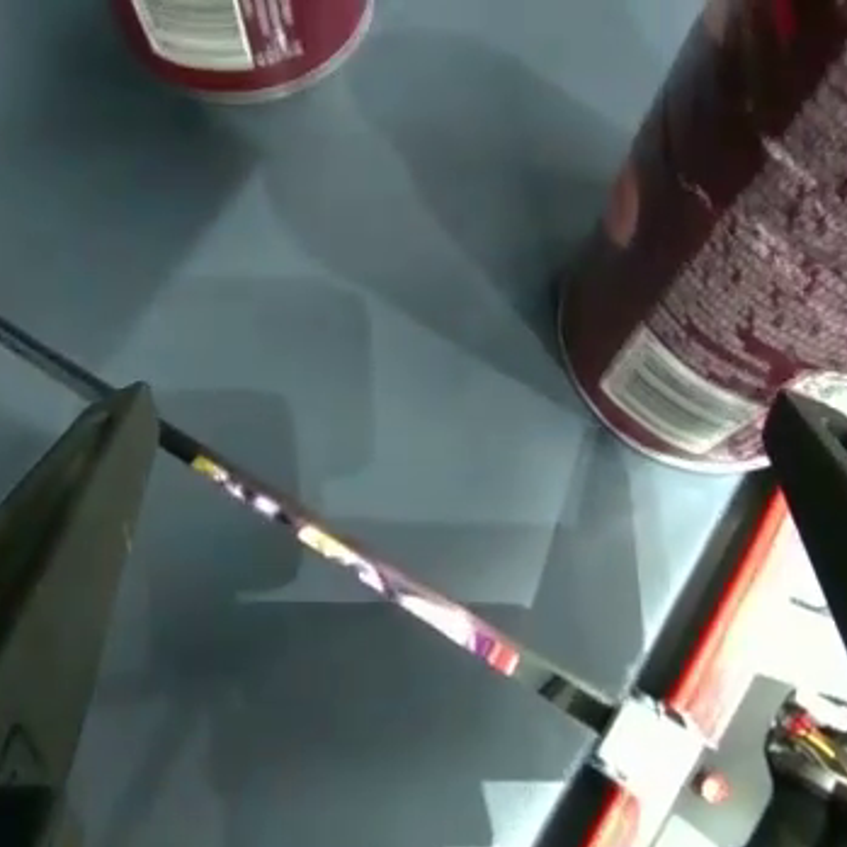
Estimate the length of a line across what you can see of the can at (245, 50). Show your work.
Actual size ≈ 5.2 cm
Edges: (137, 50), (350, 50)
Apparent size = 350 - 137 = 213 px
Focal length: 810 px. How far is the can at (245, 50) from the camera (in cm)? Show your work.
Distance from the camera = focal length × actual size / apparent size = 810 × 5.2 / 213 = 19.8 cm
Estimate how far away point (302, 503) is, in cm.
18.3
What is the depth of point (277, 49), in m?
0.188
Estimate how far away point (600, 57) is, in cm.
20.9
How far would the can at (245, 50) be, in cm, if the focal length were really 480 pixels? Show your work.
Distance from the camera = focal length × actual size / apparent size = 480 × 5.2 / 213 = 11.7 cm
